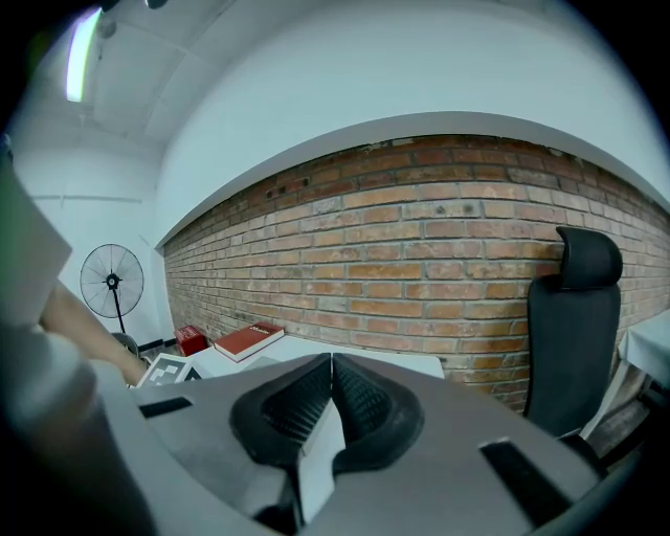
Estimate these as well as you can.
**Question:** Estimate the distance between the camera and the surface at 193,319. Report lengths in metres. Leave out the unit.
**Answer:** 1.122

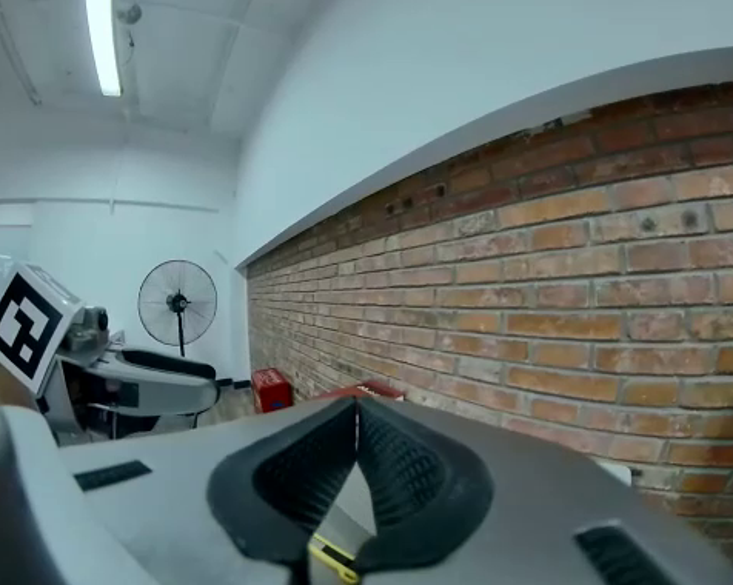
**Question:** Estimate the distance between the camera and the surface at 261,74. Report lengths in metres. Leave out the unit.
**Answer:** 1.505

